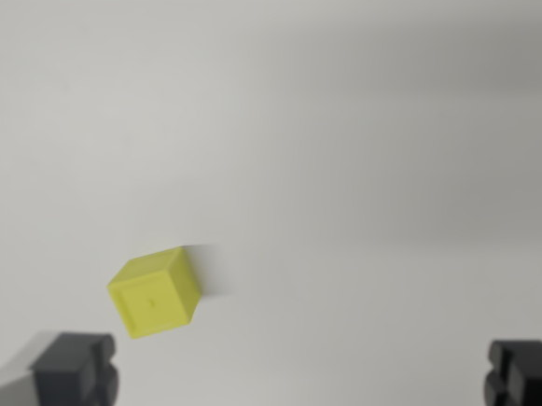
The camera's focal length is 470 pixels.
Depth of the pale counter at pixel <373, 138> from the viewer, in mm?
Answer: The depth is 415 mm.
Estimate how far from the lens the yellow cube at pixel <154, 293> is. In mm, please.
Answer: Maybe 405 mm.
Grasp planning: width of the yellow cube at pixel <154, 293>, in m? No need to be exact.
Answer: Something like 0.07 m.
